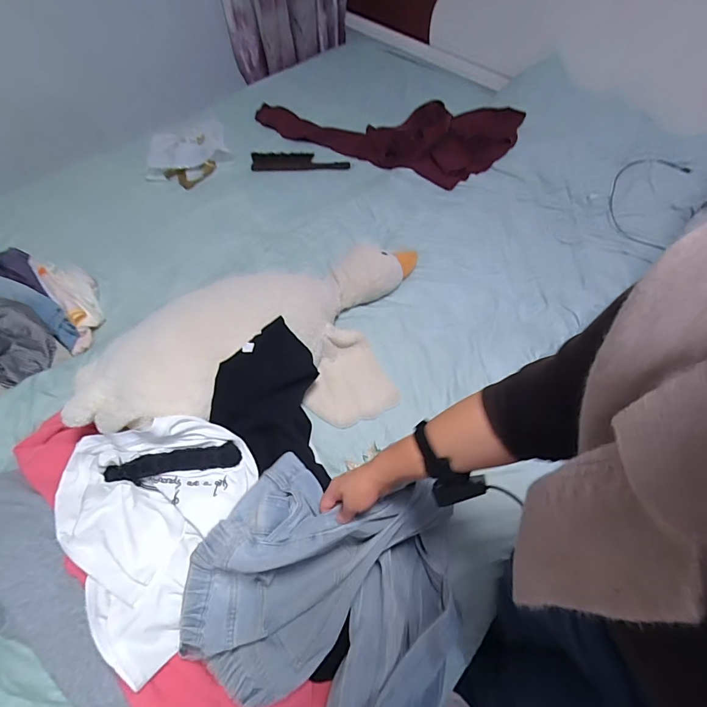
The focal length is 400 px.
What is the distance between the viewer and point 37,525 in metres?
0.720

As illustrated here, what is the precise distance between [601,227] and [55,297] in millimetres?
1598

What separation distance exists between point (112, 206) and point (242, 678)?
1469 millimetres

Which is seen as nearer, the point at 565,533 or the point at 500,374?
the point at 565,533

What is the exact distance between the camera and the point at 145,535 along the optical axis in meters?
0.670

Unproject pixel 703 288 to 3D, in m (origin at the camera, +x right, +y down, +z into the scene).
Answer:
(0.176, -0.033, 0.202)

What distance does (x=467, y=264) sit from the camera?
1.194 m

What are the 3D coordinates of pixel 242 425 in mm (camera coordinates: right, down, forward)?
(-217, 140, 783)

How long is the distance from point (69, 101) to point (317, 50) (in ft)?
3.838

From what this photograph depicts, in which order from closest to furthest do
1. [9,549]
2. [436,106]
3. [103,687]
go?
[103,687] < [9,549] < [436,106]

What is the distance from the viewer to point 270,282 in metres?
0.873

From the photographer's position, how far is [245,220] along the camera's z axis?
131.3 cm

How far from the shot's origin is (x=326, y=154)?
1.527 m

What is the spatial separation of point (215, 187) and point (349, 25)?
1229 millimetres

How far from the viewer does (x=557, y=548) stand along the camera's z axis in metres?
0.284

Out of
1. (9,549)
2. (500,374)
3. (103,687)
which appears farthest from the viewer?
(500,374)

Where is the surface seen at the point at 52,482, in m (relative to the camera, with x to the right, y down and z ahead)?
(-0.562, 0.240, 0.747)

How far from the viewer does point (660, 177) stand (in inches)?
50.38

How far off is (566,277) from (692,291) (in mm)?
1116

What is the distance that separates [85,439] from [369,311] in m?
0.674

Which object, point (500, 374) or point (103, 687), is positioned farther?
point (500, 374)

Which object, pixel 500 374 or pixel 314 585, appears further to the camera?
pixel 500 374

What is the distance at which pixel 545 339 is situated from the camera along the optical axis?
1055mm
